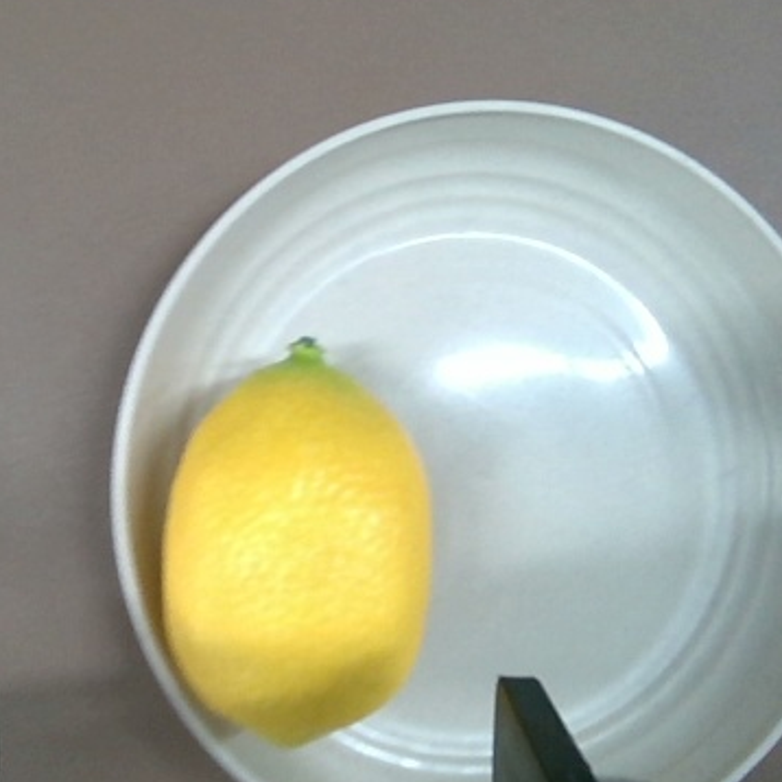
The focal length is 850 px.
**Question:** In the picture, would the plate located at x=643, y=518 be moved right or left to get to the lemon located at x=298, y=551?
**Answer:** left

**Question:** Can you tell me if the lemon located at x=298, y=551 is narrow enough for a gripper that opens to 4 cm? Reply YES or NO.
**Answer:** NO

